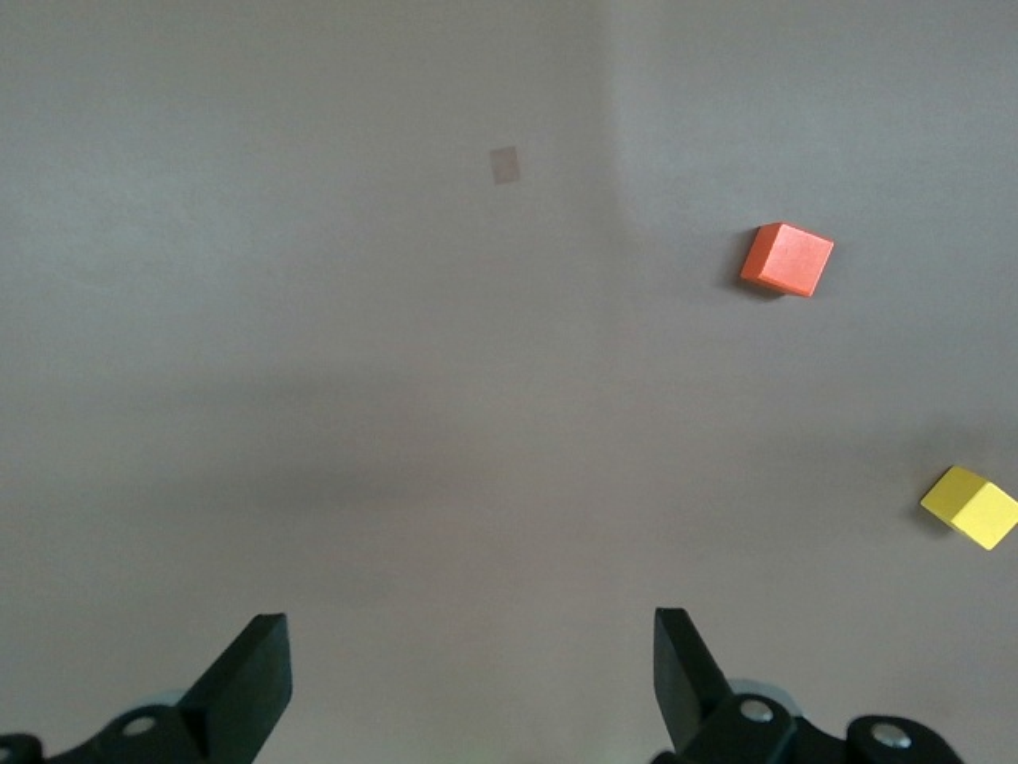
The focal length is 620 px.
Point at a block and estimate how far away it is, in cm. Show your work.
Position in the image: (963, 497)
Edge pixels: (957, 529), (988, 482)
Size in the image = √((988 - 957)² + (529 - 482)²) = 56 px
Physical size ≈ 5.1 cm
Depth = focal length · physical size / size in the image = 620 · 5.1 / 56 = 56.5 cm
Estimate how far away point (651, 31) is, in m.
0.517
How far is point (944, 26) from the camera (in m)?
0.515
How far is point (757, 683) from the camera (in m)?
0.640
